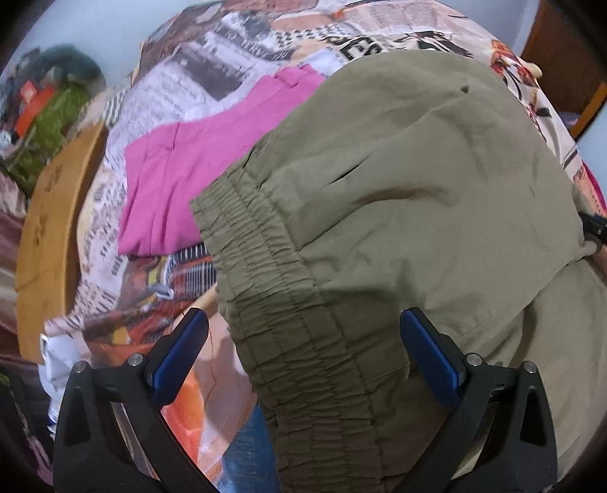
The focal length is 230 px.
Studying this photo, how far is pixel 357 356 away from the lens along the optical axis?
97mm

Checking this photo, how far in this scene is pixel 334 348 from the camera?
0.100 m

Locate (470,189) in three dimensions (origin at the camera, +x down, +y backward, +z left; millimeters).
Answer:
(-29, -99, -88)

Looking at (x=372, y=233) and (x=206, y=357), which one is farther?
(x=206, y=357)

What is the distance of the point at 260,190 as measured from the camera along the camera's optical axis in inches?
5.25

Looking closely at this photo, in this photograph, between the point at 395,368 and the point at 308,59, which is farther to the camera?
the point at 308,59

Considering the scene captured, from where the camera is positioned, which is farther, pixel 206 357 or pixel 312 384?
pixel 206 357

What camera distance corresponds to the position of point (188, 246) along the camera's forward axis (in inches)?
7.07

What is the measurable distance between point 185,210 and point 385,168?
15.5 cm

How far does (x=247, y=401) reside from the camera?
0.412ft

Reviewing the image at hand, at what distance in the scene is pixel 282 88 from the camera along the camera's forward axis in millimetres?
201

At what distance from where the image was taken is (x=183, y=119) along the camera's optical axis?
0.240m

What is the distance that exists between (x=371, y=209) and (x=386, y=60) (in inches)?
4.75

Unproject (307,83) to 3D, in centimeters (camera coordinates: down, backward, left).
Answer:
(-16.0, -19.2, -0.2)

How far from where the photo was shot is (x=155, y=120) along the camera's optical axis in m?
0.231

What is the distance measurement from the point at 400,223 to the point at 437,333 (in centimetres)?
5.3

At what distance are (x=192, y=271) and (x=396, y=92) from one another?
0.199 metres
